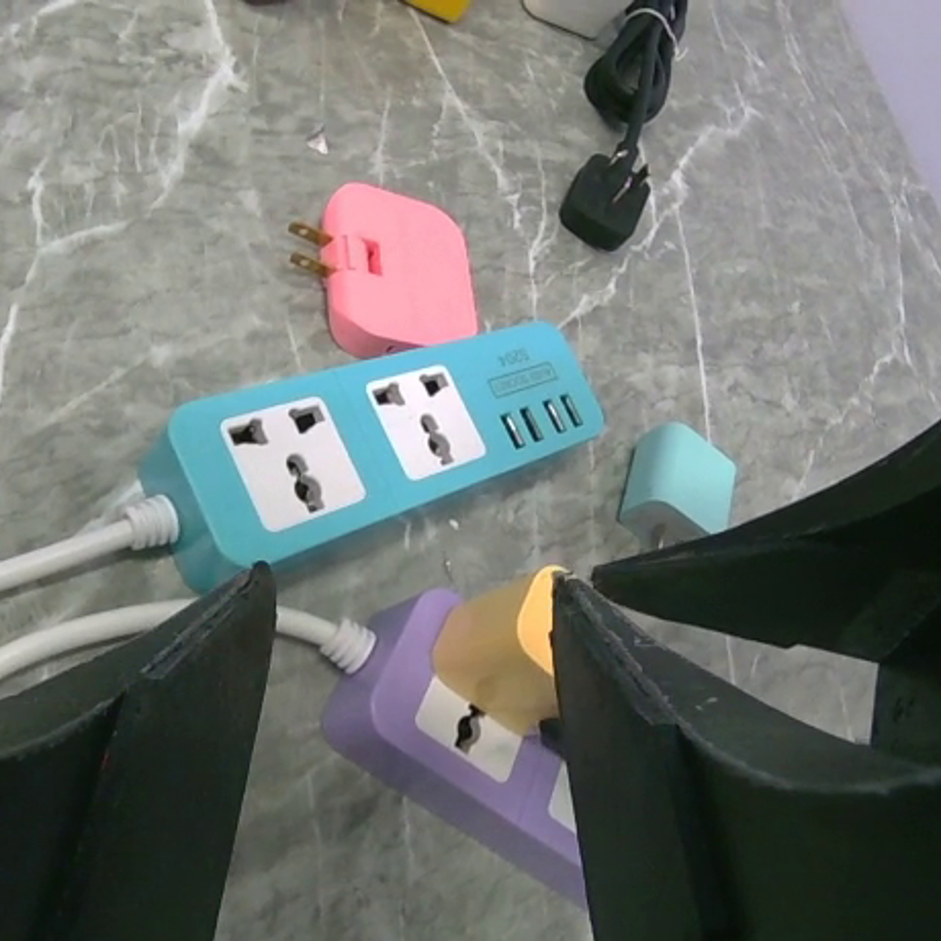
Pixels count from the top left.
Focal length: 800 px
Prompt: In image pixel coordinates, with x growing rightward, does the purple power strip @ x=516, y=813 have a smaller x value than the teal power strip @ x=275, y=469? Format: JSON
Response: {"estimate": "no"}

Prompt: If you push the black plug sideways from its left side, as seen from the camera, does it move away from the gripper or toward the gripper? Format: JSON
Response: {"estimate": "away from the gripper"}

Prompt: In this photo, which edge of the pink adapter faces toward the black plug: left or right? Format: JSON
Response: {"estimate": "right"}

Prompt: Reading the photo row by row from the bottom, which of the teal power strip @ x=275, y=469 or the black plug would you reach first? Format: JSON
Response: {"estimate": "the teal power strip"}

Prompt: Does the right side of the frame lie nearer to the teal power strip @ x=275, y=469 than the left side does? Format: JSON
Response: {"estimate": "no"}

